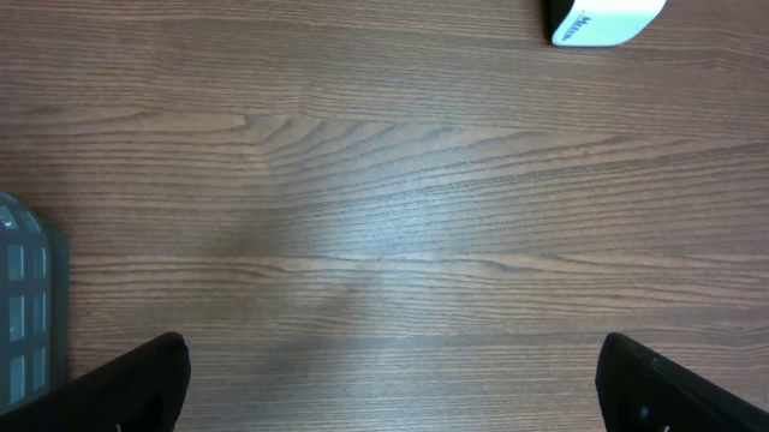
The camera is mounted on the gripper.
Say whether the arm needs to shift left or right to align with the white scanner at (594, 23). right
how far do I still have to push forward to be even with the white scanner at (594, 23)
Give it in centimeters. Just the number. 32.8
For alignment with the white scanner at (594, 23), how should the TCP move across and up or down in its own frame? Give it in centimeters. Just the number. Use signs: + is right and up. (19.0, 7.6)
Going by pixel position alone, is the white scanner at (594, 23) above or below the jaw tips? above
